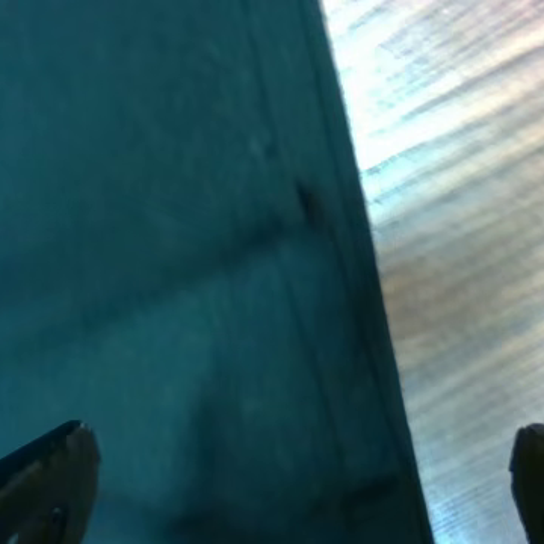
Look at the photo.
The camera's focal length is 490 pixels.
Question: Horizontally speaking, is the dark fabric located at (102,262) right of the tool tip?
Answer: No.

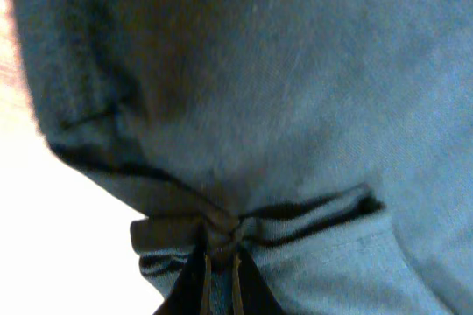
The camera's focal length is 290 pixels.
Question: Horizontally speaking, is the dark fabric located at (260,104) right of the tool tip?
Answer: Yes.

